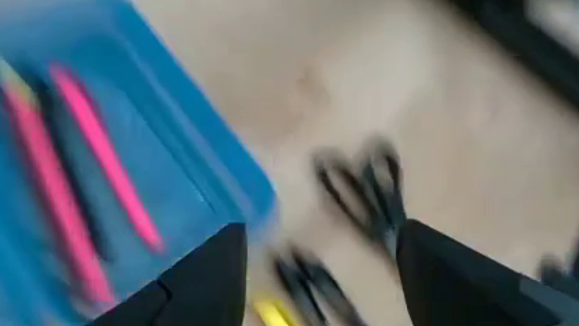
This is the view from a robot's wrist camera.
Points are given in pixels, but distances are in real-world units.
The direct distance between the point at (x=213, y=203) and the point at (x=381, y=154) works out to 5.5 inches.
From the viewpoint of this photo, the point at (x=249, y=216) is 11.7 inches away.
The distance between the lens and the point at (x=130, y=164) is 11.3 inches.
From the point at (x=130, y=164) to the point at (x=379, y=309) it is 7.3 inches.
